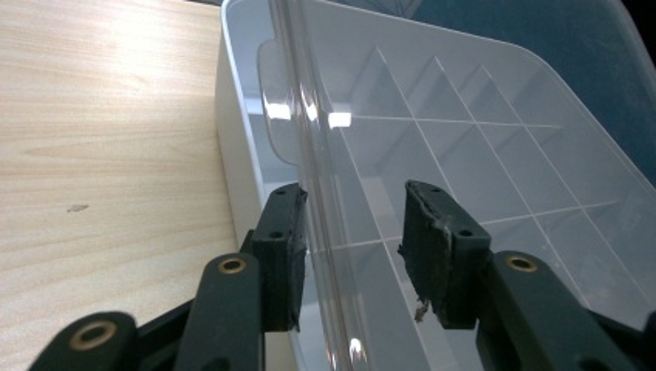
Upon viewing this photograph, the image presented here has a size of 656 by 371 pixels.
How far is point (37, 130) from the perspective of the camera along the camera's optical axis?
0.607 ft

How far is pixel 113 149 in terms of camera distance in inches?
7.74

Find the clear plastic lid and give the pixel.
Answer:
[464,116]

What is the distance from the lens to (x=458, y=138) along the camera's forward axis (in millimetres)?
219

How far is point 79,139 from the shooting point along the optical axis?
0.629ft

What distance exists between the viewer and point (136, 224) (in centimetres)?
17.9

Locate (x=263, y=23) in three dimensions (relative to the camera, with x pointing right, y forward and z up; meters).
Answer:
(-0.035, 0.185, 0.089)

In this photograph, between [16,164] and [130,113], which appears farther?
[130,113]

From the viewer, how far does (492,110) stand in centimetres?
24.8

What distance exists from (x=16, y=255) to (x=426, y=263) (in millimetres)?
180

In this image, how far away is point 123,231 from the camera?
175mm

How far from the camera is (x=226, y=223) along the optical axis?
200mm

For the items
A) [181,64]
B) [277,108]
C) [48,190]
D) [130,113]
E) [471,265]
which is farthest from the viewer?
[181,64]

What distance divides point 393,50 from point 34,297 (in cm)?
23.8

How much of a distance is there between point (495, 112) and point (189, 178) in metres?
0.22

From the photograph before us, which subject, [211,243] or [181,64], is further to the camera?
[181,64]

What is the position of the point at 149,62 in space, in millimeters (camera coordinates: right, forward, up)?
(-129, 242, 89)

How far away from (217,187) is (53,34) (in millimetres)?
154
